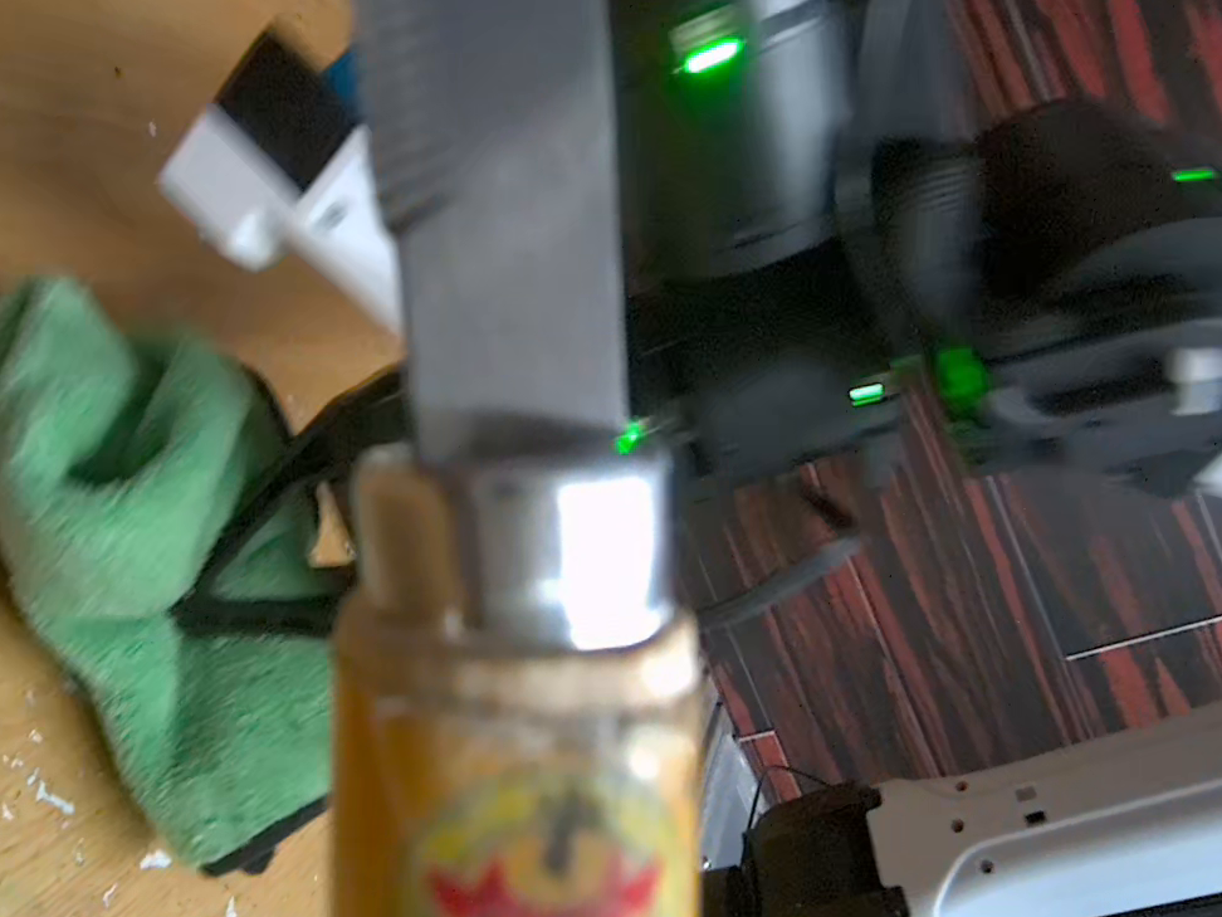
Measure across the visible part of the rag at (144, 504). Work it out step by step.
Actual span ≈ 15.3 cm
Endpoints: (42, 279), (294, 830)
Span in pixels = √((294 - 42)² + (830 - 279)²) = 606 px
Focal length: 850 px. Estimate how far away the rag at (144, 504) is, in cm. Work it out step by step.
Depth = focal length · actual span / span in pixels = 850 · 15.3 / 606 = 21.5 cm
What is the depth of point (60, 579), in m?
0.20
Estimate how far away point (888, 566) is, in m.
0.66
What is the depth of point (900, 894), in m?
0.35
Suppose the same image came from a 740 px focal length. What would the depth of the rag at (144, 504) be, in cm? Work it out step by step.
Depth = focal length · actual span / span in pixels = 740 · 15.3 / 606 = 18.7 cm
